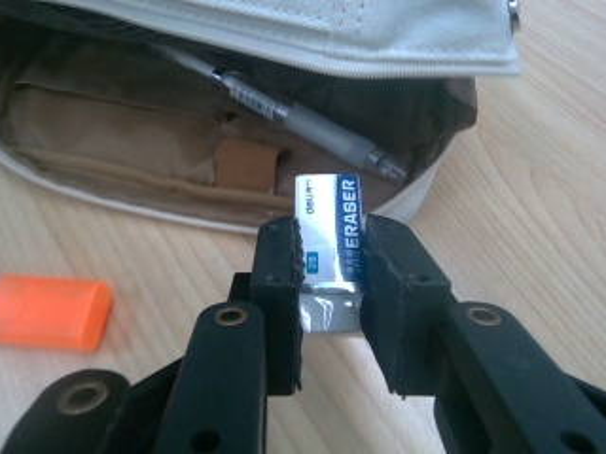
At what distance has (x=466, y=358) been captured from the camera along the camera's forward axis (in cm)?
6.2

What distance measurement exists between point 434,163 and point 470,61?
51 mm

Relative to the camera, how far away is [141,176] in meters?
0.169

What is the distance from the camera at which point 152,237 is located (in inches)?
6.58

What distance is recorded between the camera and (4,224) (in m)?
0.174

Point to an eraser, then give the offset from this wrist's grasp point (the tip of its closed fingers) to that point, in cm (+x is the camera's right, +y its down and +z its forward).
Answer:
(328, 248), offset (-0.1, -0.2, -2.2)

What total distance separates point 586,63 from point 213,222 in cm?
19.2

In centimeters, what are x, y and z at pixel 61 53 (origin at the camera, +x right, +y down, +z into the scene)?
(-11.7, -8.4, 19.6)

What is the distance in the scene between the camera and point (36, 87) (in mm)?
193

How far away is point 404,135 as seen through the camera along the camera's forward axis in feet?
0.547

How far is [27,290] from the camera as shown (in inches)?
5.60

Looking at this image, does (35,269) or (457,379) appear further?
(35,269)

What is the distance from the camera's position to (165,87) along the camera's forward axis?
0.189m

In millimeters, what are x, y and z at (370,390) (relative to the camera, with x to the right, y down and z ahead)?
(22, 54, 137)

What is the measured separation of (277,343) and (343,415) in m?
0.077

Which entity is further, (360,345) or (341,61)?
(360,345)

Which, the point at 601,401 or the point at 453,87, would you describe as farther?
the point at 453,87

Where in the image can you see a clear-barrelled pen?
(292, 108)

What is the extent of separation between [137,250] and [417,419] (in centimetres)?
12.0
